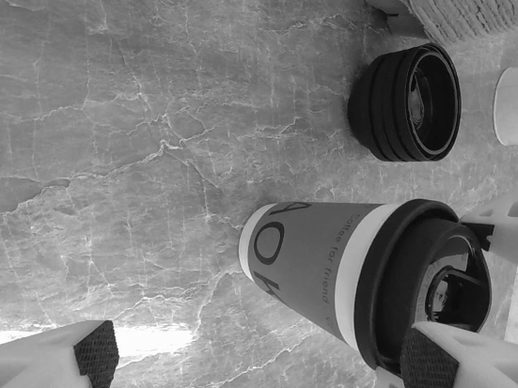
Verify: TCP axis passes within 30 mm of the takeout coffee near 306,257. no
